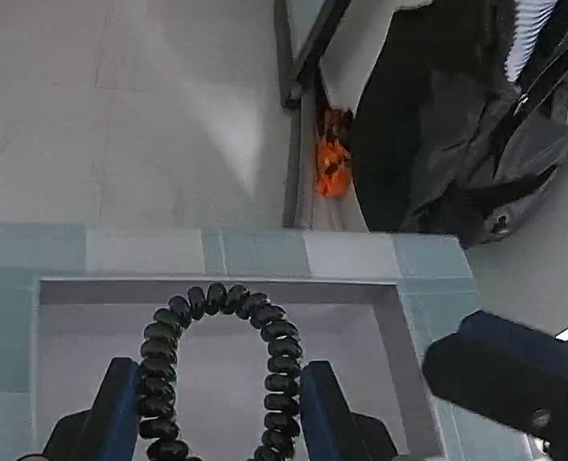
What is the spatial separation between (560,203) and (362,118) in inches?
10.94

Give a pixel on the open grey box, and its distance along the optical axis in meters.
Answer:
[90, 350], 0.233 meters

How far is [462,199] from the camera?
0.488m

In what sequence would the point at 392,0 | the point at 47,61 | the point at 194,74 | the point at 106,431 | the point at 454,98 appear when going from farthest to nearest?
the point at 194,74 > the point at 47,61 > the point at 392,0 > the point at 454,98 > the point at 106,431

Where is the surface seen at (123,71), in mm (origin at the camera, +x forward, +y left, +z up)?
(1030, 351, 363)

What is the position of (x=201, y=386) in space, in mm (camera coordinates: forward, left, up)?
(249, 42, -82)

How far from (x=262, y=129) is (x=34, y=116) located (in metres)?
0.486

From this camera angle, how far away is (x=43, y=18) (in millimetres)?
1046

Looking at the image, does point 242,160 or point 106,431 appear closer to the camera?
point 106,431

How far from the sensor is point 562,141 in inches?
17.06

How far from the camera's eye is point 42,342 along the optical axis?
0.223 metres

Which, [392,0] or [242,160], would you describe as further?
[242,160]

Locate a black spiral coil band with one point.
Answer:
(155,406)

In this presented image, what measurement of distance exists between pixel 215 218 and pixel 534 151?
57.7 centimetres

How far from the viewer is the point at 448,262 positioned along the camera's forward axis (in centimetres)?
38.0

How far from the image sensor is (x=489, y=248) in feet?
1.964

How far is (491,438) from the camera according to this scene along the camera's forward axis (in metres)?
0.301

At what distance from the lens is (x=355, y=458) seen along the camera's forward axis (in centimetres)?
8.0

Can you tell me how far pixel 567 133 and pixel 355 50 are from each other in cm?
62.4
